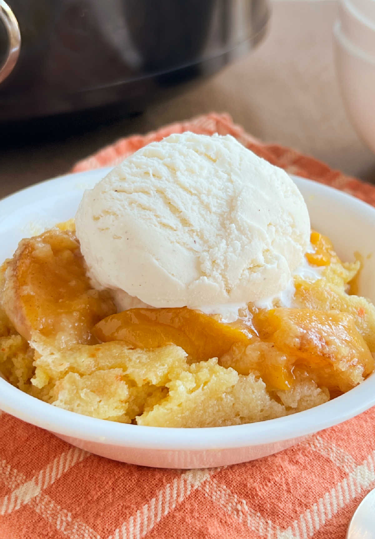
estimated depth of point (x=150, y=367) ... 23.6 cm
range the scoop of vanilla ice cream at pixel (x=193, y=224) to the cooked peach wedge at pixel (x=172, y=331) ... 3.1 cm
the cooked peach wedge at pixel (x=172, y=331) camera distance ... 24.7 cm
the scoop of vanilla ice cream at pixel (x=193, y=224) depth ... 25.1 cm
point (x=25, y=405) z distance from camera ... 22.3 cm
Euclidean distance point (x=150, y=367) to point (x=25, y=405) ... 3.4 cm
